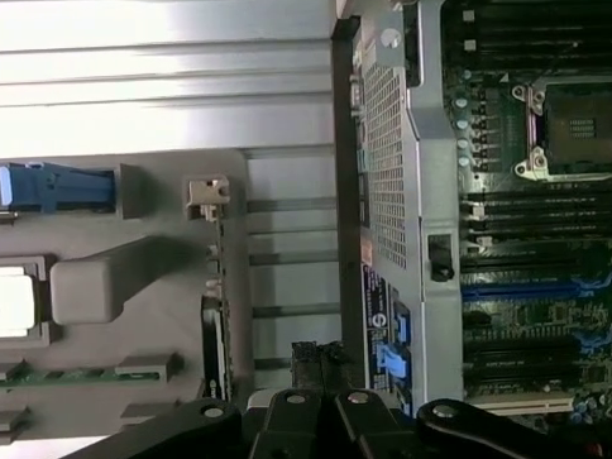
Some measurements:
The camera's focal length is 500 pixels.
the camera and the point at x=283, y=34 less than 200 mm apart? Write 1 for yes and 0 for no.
0

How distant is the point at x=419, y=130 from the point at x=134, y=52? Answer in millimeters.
247

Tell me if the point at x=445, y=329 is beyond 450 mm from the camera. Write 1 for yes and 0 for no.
0

